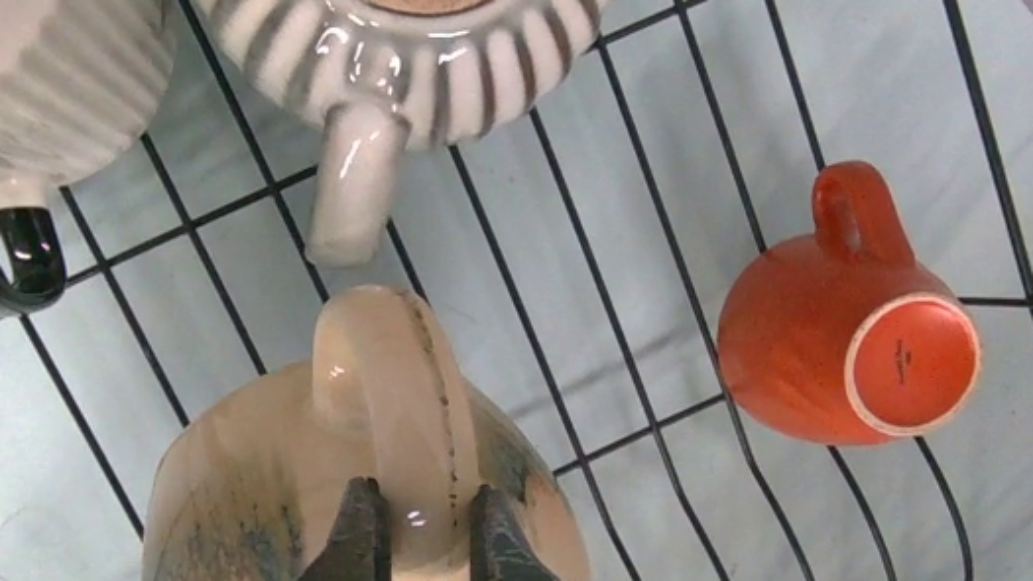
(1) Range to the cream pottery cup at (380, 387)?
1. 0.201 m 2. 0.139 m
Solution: 2.
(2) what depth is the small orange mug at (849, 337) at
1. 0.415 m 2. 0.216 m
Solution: 2.
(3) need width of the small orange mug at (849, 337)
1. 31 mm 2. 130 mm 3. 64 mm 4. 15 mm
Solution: 3.
